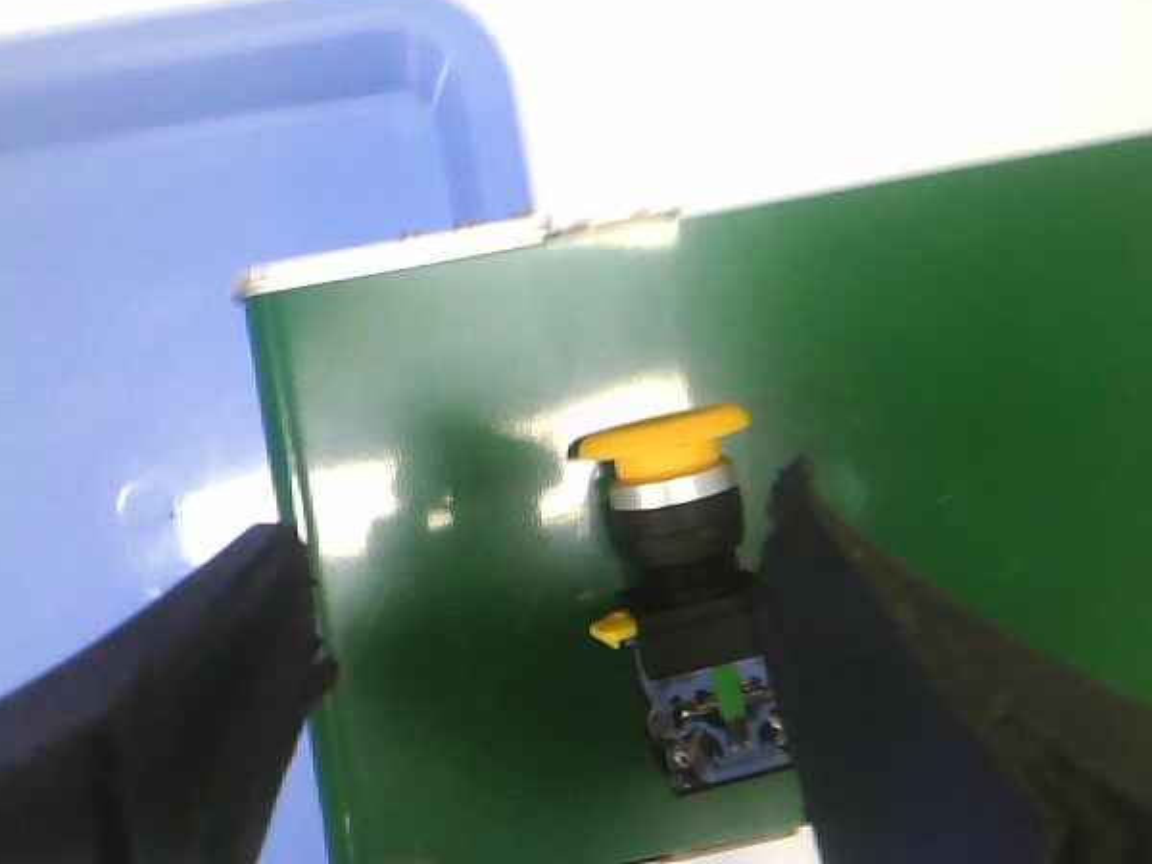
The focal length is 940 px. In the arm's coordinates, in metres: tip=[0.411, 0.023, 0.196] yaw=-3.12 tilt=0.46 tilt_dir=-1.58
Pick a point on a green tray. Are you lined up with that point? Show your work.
Green tray: pixel (936, 336)
Where the gripper would land: (517, 552)
Offset right in the image ~ 0.098 m
Offset up in the image ~ 0.054 m
Image right, in the arm's axes = (cos(yaw), sin(yaw)) = (cos(-3.12), sin(-3.12)) = (-1.000, -0.022)
Image up, in the arm's axes = (-sin(yaw), cos(yaw)) = (0.022, -1.000)
Move = offset right * image right + offset up * image up = 0.098 * (-1.000, -0.022) + 0.054 * (0.022, -1.000) = (-0.097, -0.056) m
Target = tip + move = (0.411, 0.023) + (-0.097, -0.056) = (0.314, -0.033) m
Length of the move = sqrt((-0.097)**2 + (-0.056)**2) = 0.112 m
Lined up (within 0.02 m)? 0.112 >= 0.02, so no
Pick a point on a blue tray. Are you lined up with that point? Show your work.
Blue tray: pixel (118, 168)
Where the gripper would land: (517, 552)
Offset right in the image ~ -0.124 m
Offset up in the image ~ 0.106 m
Image right, in the arm's axes = (cos(yaw), sin(yaw)) = (cos(-3.12), sin(-3.12)) = (-1.000, -0.022)
Image up, in the arm's axes = (-sin(yaw), cos(yaw)) = (0.022, -1.000)
Move = offset right * image right + offset up * image up = -0.124 * (-1.000, -0.022) + 0.106 * (0.022, -1.000) = (0.126, -0.103) m
Target = tip + move = (0.411, 0.023) + (0.126, -0.103) = (0.537, -0.080) m
Length of the move = sqrt(0.126**2 + (-0.103)**2) = 0.163 m
Lined up (within 0.02 m)? 0.163 >= 0.02, so no
